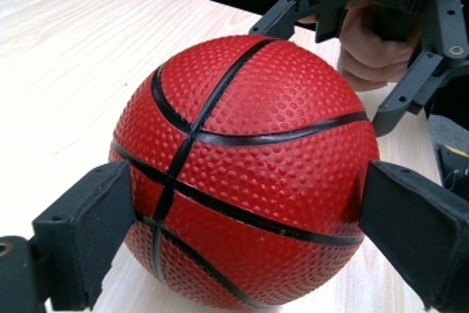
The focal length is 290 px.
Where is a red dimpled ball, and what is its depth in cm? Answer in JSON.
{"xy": [243, 134], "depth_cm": 8.3}
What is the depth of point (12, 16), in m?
0.333
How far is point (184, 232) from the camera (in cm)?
8.8
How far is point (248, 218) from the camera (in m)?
0.082
